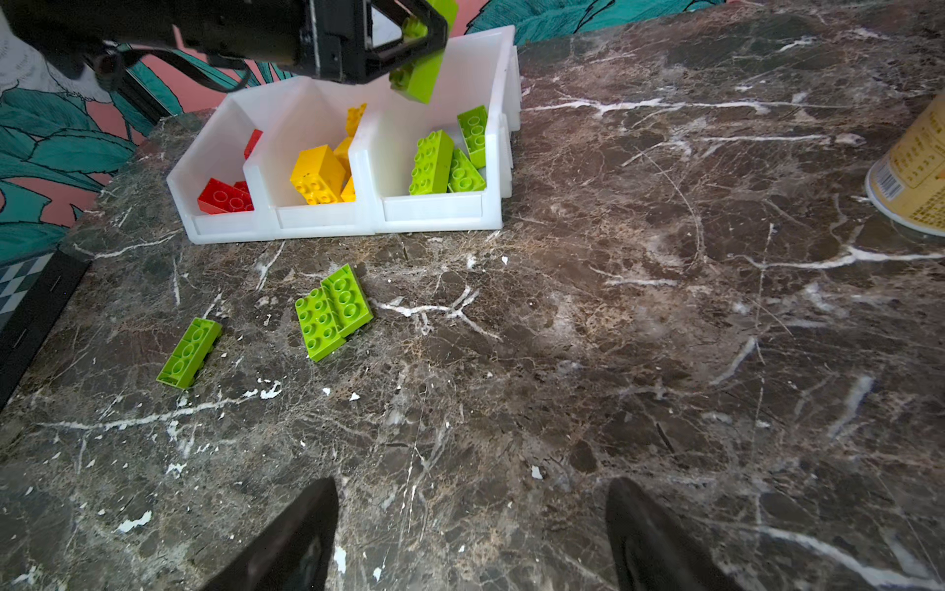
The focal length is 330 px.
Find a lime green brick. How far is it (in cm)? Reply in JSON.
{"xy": [434, 148], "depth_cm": 31.5}
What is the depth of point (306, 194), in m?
0.326
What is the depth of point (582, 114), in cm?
34.4
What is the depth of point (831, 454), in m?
0.175
